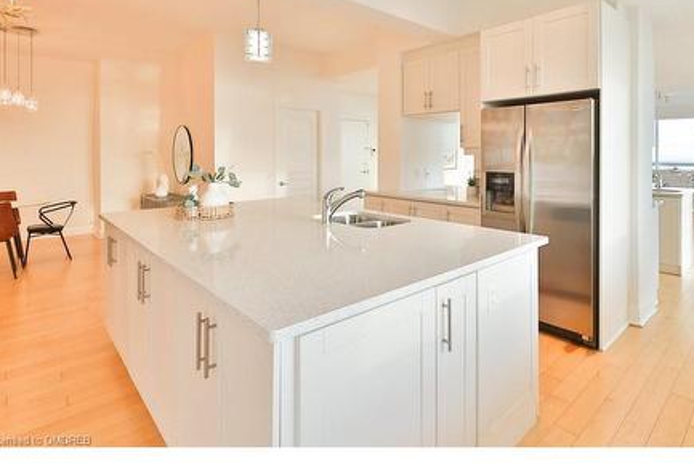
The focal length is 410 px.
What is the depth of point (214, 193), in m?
2.535
